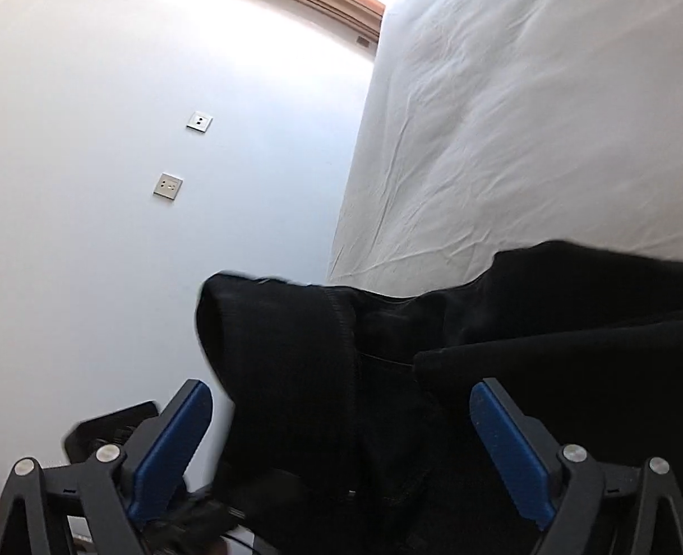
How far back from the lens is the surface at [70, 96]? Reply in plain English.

40.7 in.

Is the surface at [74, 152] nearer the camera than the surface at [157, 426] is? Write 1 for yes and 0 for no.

0

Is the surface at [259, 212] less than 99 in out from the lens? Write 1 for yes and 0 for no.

1

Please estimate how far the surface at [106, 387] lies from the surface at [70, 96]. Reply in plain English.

They're about 50.2 in apart.

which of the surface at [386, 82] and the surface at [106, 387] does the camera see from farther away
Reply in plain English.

I'd go with the surface at [106, 387].

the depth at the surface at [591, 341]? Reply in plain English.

Somewhere near 4.3 in.

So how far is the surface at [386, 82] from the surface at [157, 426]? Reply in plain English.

I'd say 24.6 in.

